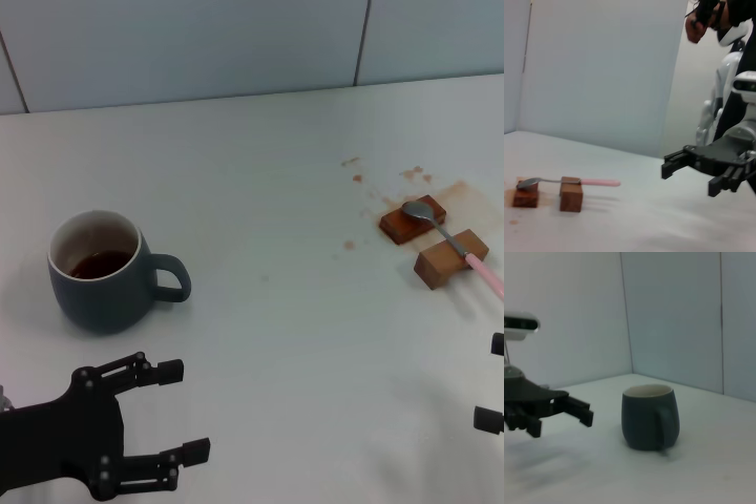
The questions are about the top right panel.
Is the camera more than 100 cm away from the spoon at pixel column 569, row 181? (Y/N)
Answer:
N.
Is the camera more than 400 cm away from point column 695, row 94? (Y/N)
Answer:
N.
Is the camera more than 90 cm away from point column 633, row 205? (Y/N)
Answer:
N.
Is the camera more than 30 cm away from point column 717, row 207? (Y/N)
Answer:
Y.
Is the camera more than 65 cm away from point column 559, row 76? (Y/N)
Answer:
Y.
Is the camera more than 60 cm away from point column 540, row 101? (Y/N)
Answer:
Y.
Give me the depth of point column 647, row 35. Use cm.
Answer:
84.5 cm.
